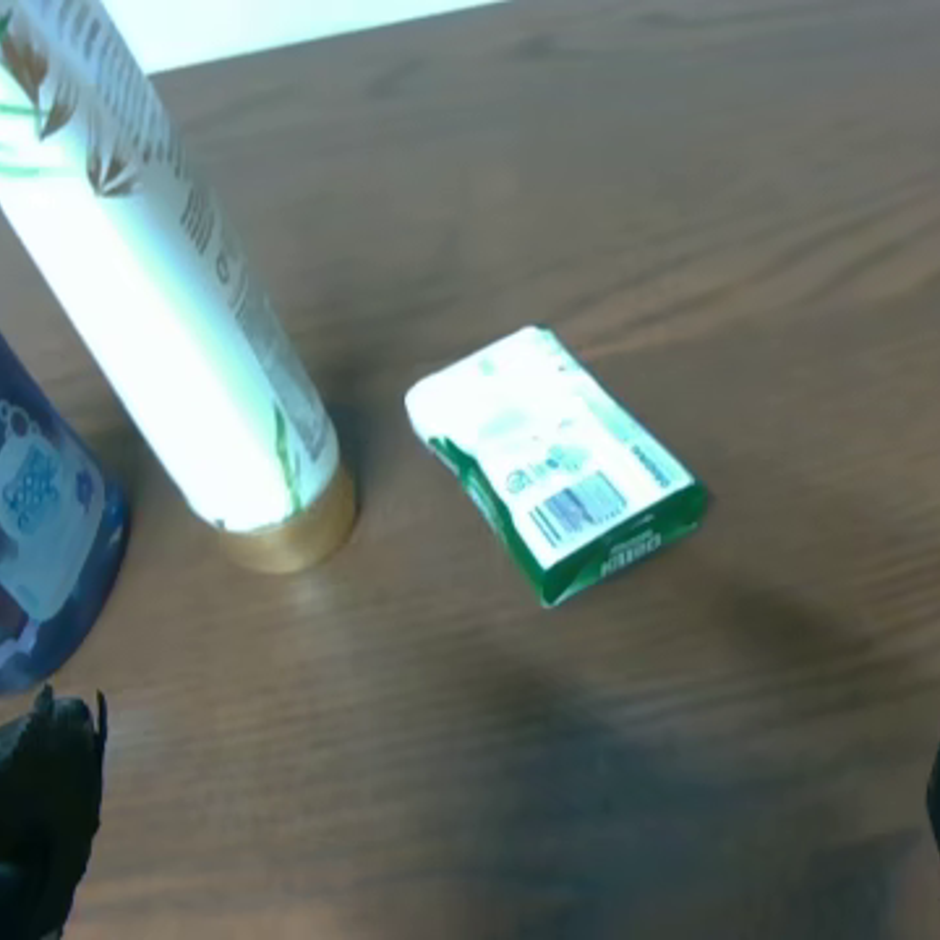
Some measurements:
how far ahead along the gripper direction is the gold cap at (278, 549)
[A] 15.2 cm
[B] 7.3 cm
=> A
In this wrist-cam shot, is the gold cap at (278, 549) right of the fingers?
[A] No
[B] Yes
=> A
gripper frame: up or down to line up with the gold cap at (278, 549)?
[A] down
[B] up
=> A
